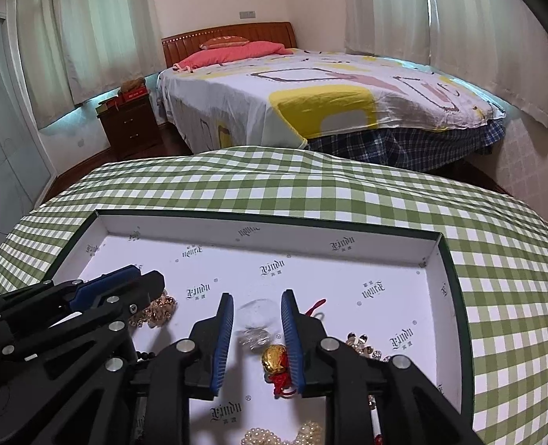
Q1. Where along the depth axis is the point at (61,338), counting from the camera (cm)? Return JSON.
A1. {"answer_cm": 5.4}

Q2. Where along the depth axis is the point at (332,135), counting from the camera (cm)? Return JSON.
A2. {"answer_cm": 39.4}

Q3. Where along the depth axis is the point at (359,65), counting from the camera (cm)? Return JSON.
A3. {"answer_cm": 80.1}

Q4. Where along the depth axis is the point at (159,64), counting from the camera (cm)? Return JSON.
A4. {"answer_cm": 159.5}

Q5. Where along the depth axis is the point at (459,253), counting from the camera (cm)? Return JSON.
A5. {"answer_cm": 17.2}

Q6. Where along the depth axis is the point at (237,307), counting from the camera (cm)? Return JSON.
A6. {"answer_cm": 15.6}

